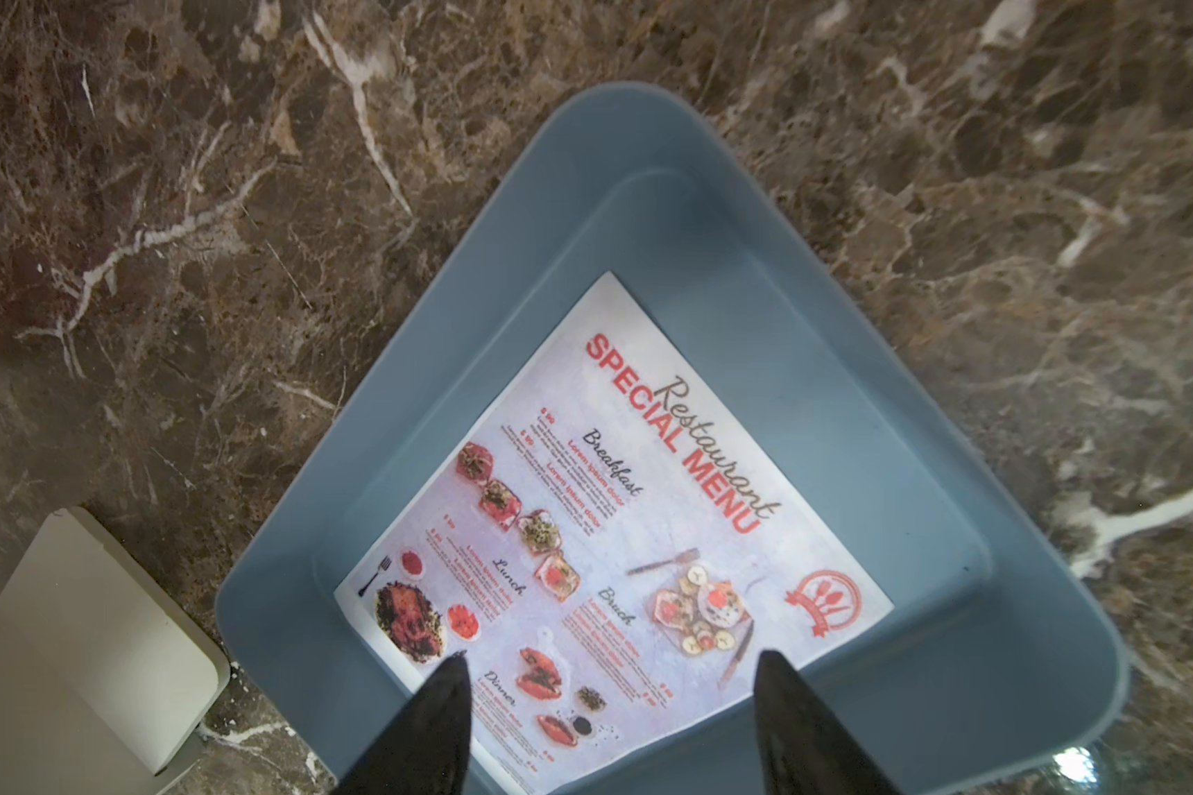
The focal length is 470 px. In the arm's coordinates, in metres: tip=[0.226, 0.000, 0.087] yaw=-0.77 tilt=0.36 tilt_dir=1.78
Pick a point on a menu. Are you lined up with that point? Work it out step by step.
Menu: pixel (607, 550)
Spot straight below the gripper: (678, 511)
Gap right in the image ≈ -0.026 m
Gap up in the image ≈ -0.019 m
Image right, in the arm's axes = (cos(yaw), sin(yaw)) = (cos(-0.77), sin(-0.77)) = (0.718, -0.696)
Image up, in the arm's axes = (-sin(yaw), cos(yaw)) = (0.696, 0.718)
Move = gap right · image right + gap up · image up = -0.026 · (0.718, -0.696) + (-0.019) · (0.696, 0.718) = (-0.032, 0.004) m
Goal = tip + move = (0.226, 0.000) + (-0.032, 0.004) = (0.194, 0.004) m
Length of the move = √((-0.032)² + 0.004²) = 0.032 m
Lined up (within 0.02 m)? 0.032 ≥ 0.02, so no
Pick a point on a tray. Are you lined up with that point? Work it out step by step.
Tray: pixel (985, 678)
Spot straight below the gripper: (678, 511)
Gap right in the image ≈ 0.091 m
Gap up in the image ≈ -0.028 m
Image right, in the arm's axes = (cos(yaw), sin(yaw)) = (cos(-0.77), sin(-0.77)) = (0.718, -0.696)
Image up, in the arm's axes = (-sin(yaw), cos(yaw)) = (0.696, 0.718)
Move = gap right · image right + gap up · image up = 0.091 · (0.718, -0.696) + (-0.028) · (0.696, 0.718) = (0.046, -0.083) m
Goal = tip + move = (0.226, 0.000) + (0.046, -0.083) = (0.272, -0.083) m
Length of the move = √(0.046² + (-0.083)²) = 0.095 m
Lined up (within 0.02 m)? 0.095 ≥ 0.02, so no
